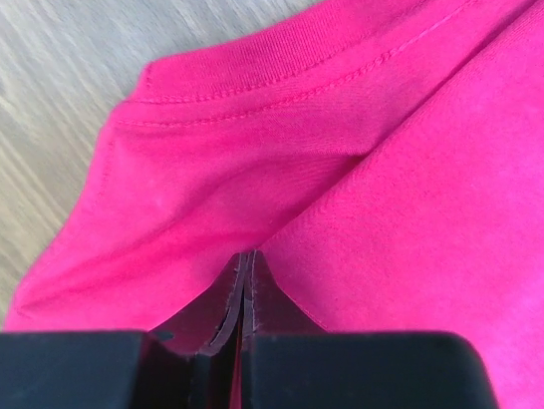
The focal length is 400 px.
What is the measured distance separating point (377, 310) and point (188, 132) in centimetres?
10.0

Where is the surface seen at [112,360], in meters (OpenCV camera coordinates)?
(-0.013, 0.013, 0.032)

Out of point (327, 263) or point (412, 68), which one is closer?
point (412, 68)

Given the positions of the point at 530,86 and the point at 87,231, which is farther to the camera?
the point at 87,231

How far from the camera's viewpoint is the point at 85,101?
0.15 meters

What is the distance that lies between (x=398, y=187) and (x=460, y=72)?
43mm

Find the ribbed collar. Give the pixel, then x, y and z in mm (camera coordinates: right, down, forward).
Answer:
[270, 57], at (-1, -50, 135)

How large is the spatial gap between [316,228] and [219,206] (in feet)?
0.13

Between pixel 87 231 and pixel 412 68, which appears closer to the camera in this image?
pixel 412 68

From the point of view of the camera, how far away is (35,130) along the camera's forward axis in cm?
16.1

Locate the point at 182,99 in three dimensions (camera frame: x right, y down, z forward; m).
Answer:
(-0.032, -0.037, 0.139)

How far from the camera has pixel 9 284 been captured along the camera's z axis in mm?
185

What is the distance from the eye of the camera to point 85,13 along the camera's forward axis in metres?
0.14

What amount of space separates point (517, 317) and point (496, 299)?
11mm

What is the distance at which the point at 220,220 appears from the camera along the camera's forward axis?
156 mm

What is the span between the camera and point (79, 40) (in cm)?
14.8

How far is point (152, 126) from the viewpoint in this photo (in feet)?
0.47

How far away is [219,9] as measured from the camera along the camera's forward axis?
13.7cm
